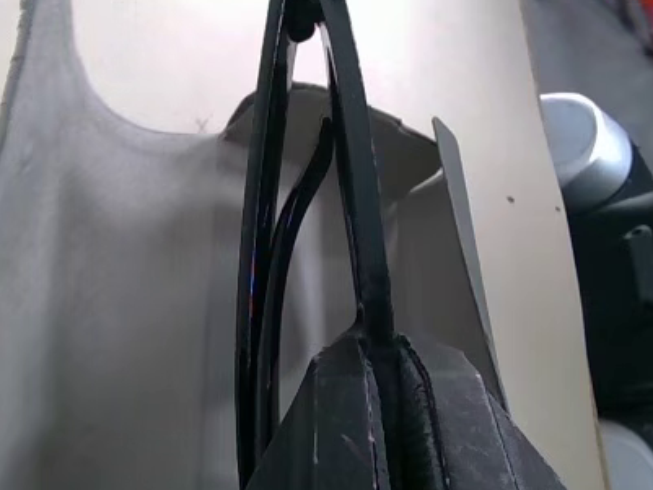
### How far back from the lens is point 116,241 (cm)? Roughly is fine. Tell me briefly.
I'd estimate 14 centimetres.

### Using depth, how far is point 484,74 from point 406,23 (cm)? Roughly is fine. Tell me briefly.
Somewhere around 3 centimetres.

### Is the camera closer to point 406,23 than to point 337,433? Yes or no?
No.

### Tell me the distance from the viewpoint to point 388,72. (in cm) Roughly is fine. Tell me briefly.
Its depth is about 21 centimetres.

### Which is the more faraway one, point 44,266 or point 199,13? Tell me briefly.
The more distant is point 199,13.

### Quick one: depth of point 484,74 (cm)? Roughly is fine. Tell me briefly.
23 centimetres.

